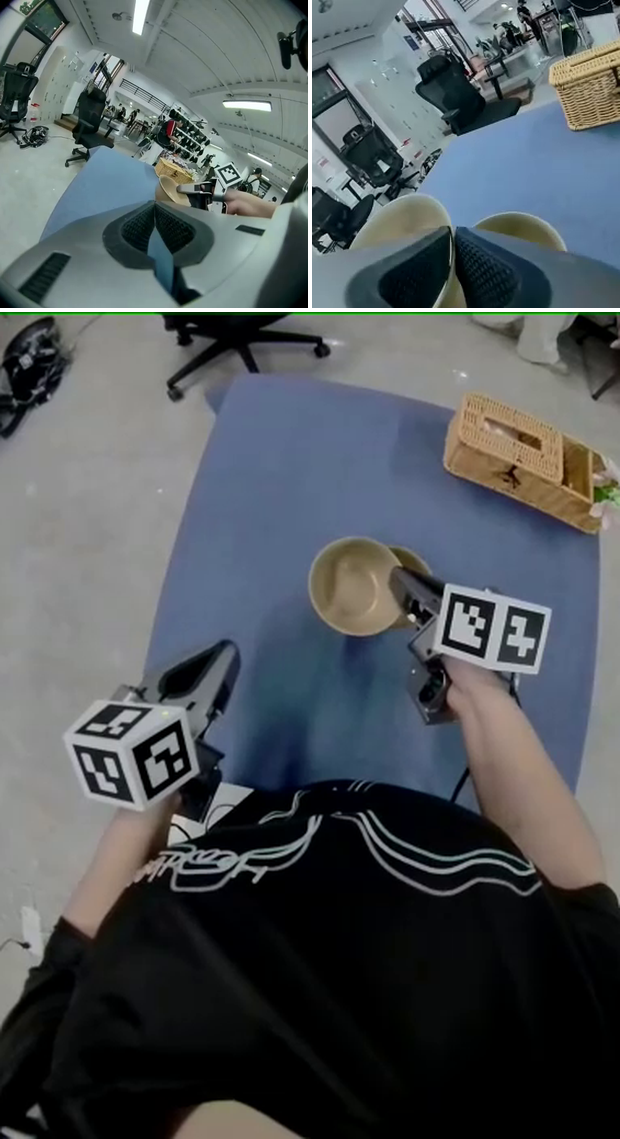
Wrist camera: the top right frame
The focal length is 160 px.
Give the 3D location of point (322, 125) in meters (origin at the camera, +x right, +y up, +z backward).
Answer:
(-2.557, 0.503, -2.323)

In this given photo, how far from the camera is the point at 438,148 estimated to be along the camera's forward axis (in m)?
3.030

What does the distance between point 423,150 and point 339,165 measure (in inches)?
60.86

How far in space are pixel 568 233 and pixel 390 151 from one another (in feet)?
7.460

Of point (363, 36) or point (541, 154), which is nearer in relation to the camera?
point (541, 154)

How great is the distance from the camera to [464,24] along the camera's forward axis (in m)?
6.339

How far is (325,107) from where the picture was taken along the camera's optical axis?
7.847 ft

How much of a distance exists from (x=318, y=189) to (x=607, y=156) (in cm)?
250.7

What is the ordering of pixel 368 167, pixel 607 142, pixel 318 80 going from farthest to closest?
1. pixel 318 80
2. pixel 368 167
3. pixel 607 142

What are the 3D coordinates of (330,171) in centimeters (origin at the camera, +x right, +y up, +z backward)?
(-187.3, -25.7, -188.5)

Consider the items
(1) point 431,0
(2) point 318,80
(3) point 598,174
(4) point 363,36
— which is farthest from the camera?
(1) point 431,0

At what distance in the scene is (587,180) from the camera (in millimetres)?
197

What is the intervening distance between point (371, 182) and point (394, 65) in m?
2.282

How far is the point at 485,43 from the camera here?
280.2cm

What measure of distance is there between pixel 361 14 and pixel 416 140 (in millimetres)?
2805

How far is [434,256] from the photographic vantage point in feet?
0.294

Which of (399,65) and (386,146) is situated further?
(399,65)

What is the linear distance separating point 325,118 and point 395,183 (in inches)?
72.22

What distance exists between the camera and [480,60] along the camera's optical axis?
621.7cm

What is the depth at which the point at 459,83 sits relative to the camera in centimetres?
155.0

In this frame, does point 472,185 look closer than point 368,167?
Yes

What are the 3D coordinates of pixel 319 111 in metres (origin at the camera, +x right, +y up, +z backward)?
(-2.630, 0.765, -2.279)

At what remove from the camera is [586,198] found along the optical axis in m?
0.180
